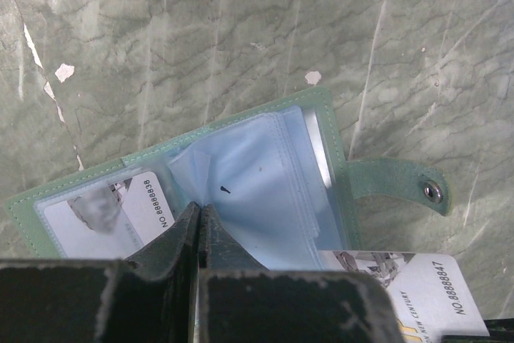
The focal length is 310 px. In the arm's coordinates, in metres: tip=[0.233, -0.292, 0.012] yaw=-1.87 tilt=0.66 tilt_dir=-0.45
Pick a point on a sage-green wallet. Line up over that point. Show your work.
Sage-green wallet: pixel (258, 164)
Where the gripper would land: (200, 204)
Gap right in the image ~ 0.025 m
Gap up in the image ~ 0.023 m
Image right, in the arm's axes = (cos(yaw), sin(yaw)) = (cos(-1.87), sin(-1.87)) = (-0.295, -0.956)
Image up, in the arm's axes = (-sin(yaw), cos(yaw)) = (0.956, -0.295)
Move = gap right * image right + gap up * image up = 0.025 * (-0.295, -0.956) + 0.023 * (0.956, -0.295) = (0.015, -0.031) m
New position = tip + move = (0.233, -0.292) + (0.015, -0.031) = (0.248, -0.323) m
Distance to move = sqrt(0.015**2 + (-0.031)**2) = 0.034 m
Lined up before the move (within 0.02 m)? 0.034 >= 0.02, so no
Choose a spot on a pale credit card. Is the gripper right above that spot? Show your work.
Pale credit card: pixel (105, 221)
Where the gripper would land: (200, 204)
Gap right in the image ~ -0.047 m
Gap up in the image ~ -0.005 m
Image right, in the arm's axes = (cos(yaw), sin(yaw)) = (cos(-1.87), sin(-1.87)) = (-0.295, -0.956)
Image up, in the arm's axes = (-sin(yaw), cos(yaw)) = (0.956, -0.295)
Move = gap right * image right + gap up * image up = -0.047 * (-0.295, -0.956) + (-0.005) * (0.956, -0.295) = (0.009, 0.046) m
New position = tip + move = (0.233, -0.292) + (0.009, 0.046) = (0.242, -0.246) m
Distance to move = sqrt(0.009**2 + 0.046**2) = 0.047 m
Lined up (within 0.02 m)? 0.047 >= 0.02, so no
